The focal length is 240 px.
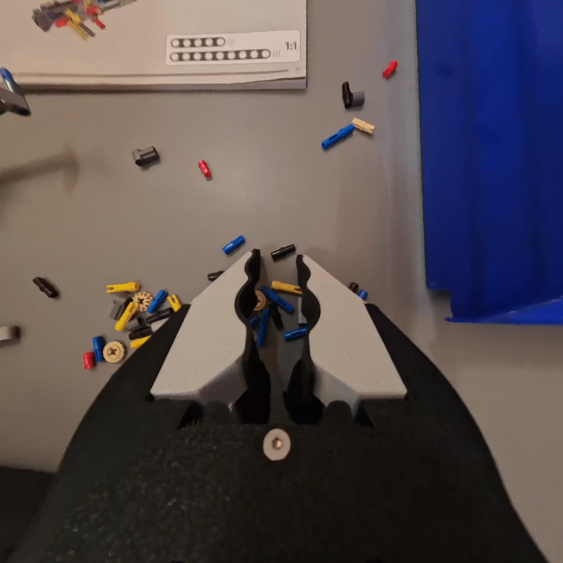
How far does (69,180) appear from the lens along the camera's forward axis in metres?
0.164

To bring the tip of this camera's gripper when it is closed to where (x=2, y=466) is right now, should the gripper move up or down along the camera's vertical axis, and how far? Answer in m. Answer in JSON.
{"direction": "down", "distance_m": 0.129}

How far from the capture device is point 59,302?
15.6 centimetres

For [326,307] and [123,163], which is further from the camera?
[123,163]

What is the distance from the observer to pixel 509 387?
144 millimetres

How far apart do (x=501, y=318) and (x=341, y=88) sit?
17.4cm

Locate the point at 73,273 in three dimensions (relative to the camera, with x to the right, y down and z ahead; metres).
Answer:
(-0.139, -0.005, 0.158)

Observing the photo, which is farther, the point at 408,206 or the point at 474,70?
the point at 408,206

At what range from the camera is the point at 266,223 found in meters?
0.159

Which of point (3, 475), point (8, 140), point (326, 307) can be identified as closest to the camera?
point (326, 307)

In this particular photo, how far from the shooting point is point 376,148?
162 mm

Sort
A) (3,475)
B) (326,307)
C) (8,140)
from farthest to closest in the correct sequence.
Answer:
(8,140), (3,475), (326,307)

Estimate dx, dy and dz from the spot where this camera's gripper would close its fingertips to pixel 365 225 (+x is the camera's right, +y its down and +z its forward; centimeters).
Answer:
(5.7, -2.2, 0.5)

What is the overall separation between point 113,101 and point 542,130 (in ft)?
0.782

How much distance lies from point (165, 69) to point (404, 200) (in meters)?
0.191

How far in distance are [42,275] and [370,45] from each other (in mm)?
279

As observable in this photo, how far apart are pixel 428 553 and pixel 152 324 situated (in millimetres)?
153

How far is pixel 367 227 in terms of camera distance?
0.157m

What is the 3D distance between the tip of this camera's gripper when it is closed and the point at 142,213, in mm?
100

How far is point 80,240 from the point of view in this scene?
16.0 cm

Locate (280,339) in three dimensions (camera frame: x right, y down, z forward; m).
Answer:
(-0.001, 0.037, 0.150)

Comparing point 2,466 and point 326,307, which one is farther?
point 2,466

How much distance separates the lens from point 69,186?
16.4cm

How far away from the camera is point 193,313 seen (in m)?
0.090

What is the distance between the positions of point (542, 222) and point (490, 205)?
0.024 m

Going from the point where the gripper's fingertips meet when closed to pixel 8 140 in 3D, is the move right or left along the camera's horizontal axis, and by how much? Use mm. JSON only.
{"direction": "left", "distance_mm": 193}

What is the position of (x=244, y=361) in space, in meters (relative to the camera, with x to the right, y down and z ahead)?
(-0.011, 0.025, 0.072)
